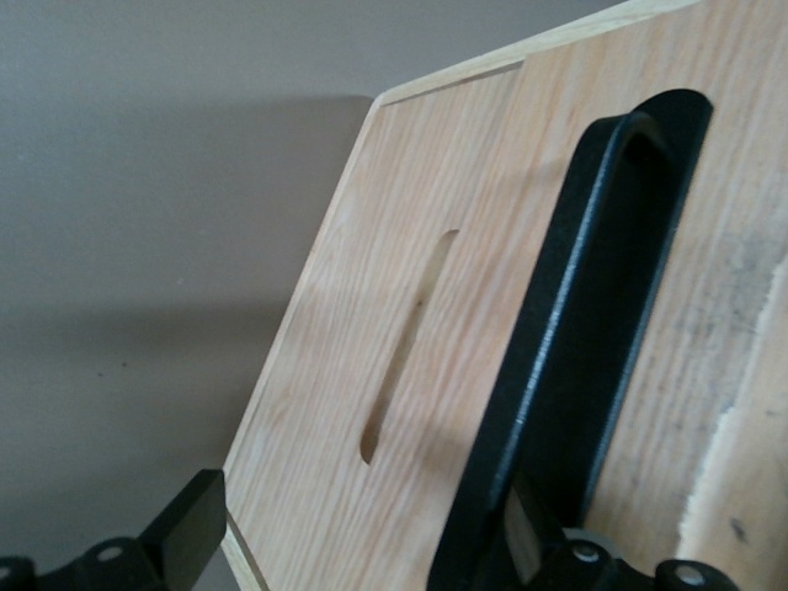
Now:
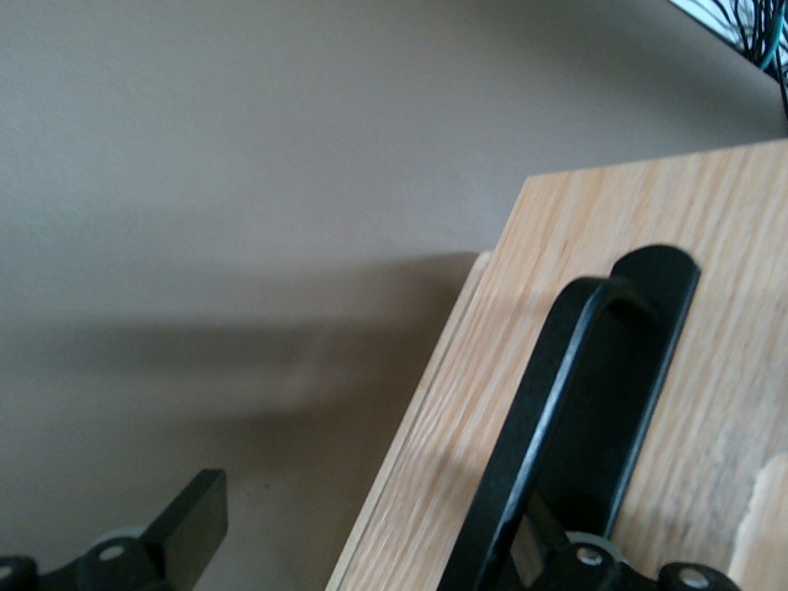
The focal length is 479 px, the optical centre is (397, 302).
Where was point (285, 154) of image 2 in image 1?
out of view
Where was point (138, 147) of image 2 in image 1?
out of view
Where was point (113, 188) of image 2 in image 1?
out of view
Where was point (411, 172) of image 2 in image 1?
out of view
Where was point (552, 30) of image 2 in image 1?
out of view
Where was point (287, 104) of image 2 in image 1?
out of view
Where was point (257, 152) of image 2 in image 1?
out of view
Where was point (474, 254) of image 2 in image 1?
[368, 96]
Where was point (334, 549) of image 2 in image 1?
[222, 440]
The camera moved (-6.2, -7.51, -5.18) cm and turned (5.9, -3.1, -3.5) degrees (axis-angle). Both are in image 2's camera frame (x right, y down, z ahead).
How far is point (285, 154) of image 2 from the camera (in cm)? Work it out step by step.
Same point in image 1: out of view, so can't triangulate
Depth by eye ~ 32.7 cm
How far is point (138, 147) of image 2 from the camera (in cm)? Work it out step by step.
Same point in image 1: out of view, so can't triangulate
Depth by eye ~ 28.3 cm
